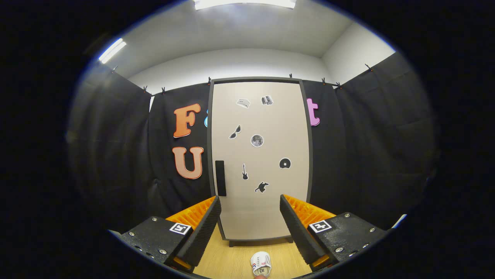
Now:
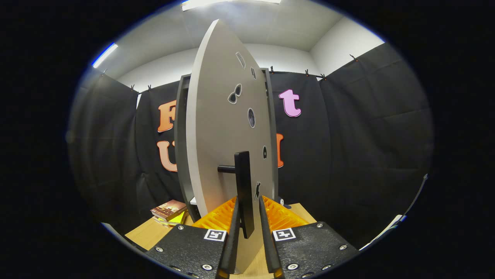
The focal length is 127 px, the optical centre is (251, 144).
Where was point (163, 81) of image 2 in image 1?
[177, 85]
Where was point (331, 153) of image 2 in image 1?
[346, 161]
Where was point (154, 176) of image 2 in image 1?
[168, 183]
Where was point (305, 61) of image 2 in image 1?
[318, 68]
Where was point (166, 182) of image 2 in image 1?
[180, 189]
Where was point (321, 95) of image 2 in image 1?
[338, 105]
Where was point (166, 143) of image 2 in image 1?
[183, 149]
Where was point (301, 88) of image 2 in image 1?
[319, 97]
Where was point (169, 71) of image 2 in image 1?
[183, 74]
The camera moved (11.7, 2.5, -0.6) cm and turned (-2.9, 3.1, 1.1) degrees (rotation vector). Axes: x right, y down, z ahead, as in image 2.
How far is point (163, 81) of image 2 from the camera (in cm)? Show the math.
In image 1: (177, 85)
Lens distortion: too large to triangulate
Depth by eye ≈ 121.3 cm
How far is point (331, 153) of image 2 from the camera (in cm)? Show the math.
In image 1: (346, 161)
Lens distortion: too large to triangulate
Depth by eye ≈ 99.9 cm
